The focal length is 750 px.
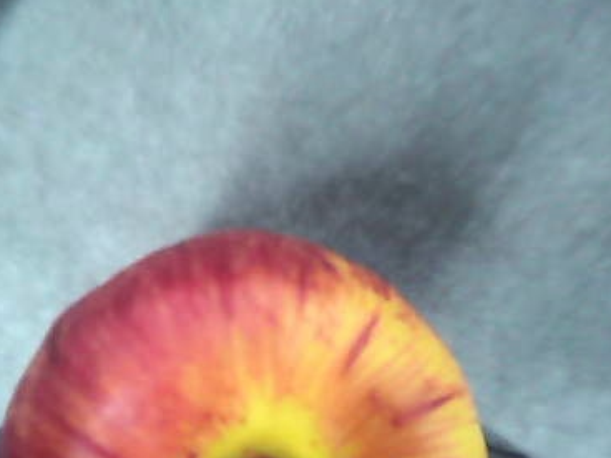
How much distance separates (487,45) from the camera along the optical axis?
15.1 cm

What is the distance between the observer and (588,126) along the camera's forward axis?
15.1 centimetres

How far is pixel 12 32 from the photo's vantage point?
0.508ft

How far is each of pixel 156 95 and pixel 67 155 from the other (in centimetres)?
2.3

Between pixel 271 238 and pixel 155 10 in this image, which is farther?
pixel 155 10

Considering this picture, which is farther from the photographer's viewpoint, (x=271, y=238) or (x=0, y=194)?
(x=0, y=194)

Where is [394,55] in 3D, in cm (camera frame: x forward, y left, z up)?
(15.2, -1.7, 3.4)

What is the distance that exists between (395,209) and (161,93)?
5.3 cm

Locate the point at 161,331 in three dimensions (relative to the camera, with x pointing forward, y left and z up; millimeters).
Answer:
(86, 17, -12)

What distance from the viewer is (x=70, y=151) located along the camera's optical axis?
0.513ft

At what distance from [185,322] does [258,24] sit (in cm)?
8.4

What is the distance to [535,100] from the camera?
15.1 centimetres

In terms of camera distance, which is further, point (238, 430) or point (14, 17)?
point (14, 17)

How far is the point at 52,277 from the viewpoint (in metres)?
0.159

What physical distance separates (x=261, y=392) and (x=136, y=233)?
0.260ft

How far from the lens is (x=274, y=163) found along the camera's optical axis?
0.154 meters

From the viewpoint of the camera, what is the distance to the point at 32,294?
159 millimetres

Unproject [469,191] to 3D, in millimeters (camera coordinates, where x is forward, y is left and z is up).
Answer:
(153, -32, 7)

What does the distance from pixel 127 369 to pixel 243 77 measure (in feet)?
0.275

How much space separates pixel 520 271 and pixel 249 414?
8.5cm

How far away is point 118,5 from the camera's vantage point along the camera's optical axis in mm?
153
